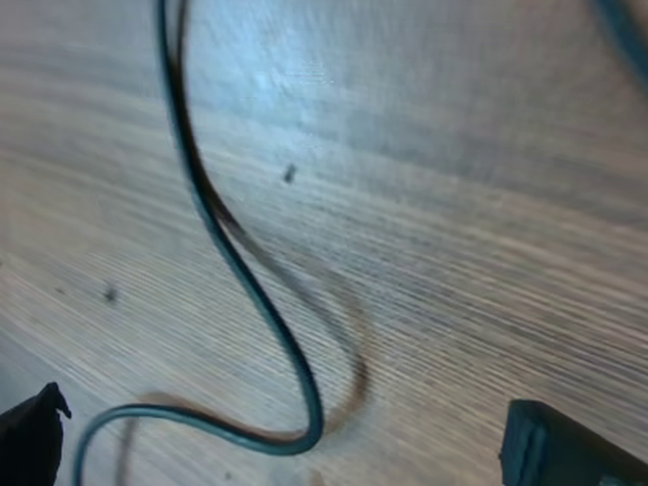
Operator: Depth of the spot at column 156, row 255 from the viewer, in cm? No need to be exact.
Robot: 23 centimetres
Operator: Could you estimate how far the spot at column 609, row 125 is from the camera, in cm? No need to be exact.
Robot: 14 centimetres
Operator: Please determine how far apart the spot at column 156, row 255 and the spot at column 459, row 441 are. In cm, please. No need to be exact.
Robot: 14 centimetres
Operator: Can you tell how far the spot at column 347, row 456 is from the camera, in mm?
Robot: 194 millimetres
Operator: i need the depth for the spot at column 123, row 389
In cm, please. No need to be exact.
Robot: 25 centimetres
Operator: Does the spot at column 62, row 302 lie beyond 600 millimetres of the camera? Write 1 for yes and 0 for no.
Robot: 0
